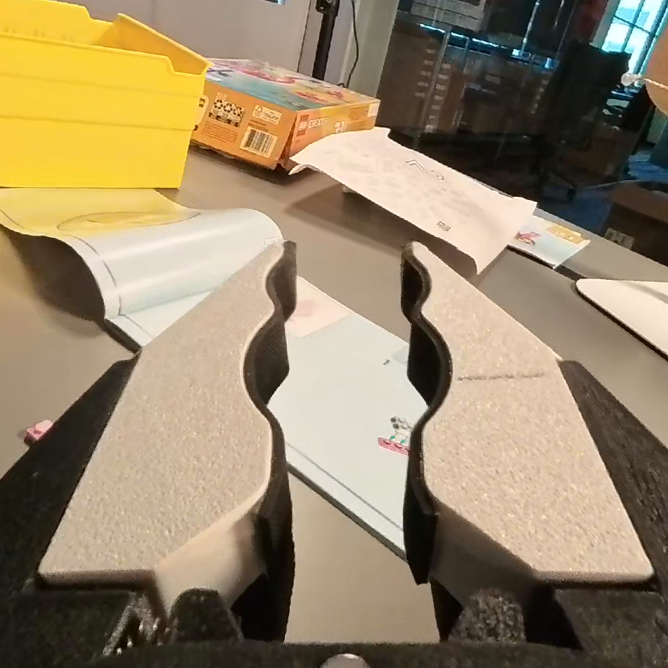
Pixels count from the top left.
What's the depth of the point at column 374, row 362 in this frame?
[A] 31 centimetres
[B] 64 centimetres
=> A
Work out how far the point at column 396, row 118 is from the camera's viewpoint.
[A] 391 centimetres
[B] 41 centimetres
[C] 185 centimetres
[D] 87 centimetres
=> A
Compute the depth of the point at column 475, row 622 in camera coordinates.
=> 6 centimetres
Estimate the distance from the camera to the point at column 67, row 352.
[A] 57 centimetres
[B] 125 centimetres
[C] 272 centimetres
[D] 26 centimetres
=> D
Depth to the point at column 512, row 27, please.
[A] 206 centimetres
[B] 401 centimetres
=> B
